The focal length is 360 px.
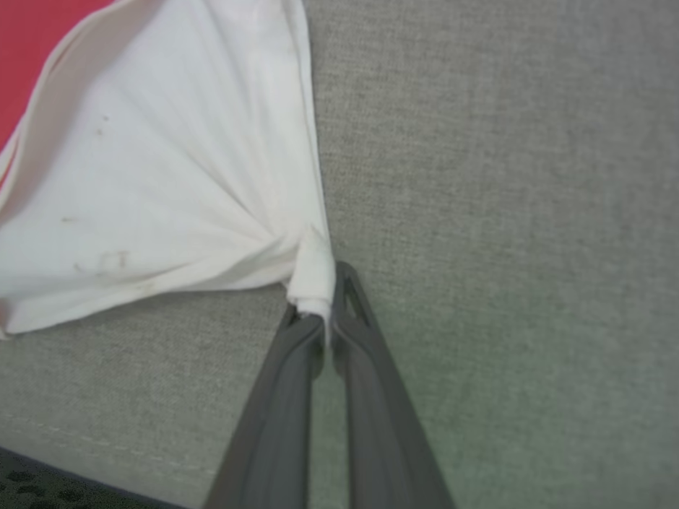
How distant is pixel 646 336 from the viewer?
0.138 metres

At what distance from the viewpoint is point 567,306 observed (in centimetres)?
14.1

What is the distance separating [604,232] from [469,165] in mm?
61

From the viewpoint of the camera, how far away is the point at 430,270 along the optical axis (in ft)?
0.455

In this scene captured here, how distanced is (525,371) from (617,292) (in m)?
0.048

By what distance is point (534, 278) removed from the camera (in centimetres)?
14.1

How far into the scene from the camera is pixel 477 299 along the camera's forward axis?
140mm

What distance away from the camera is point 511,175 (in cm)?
13.7

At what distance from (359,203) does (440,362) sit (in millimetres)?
68

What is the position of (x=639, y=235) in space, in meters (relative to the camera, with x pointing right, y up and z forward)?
(0.118, 0.007, 0.139)

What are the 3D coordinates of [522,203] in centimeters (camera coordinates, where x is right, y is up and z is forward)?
(7.1, 2.0, 13.9)

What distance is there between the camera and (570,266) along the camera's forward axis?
14.2 cm

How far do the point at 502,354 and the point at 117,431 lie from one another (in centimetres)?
15.8

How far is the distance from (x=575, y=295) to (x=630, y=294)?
0.076ft

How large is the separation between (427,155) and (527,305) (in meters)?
0.071

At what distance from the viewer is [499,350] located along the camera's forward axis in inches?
5.46

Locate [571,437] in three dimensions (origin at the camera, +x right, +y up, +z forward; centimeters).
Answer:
(9.1, -7.2, 13.9)

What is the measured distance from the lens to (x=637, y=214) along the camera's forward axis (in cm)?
14.0
